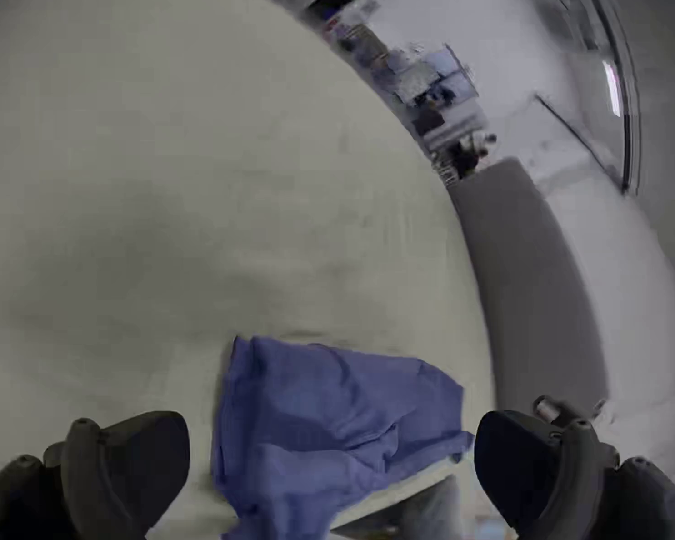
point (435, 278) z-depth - 67.8 centimeters
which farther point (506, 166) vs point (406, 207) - point (506, 166)
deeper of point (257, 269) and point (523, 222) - point (523, 222)
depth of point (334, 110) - 54.8 centimeters
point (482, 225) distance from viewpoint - 126.0 centimeters
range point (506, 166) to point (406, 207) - 122.0 centimeters
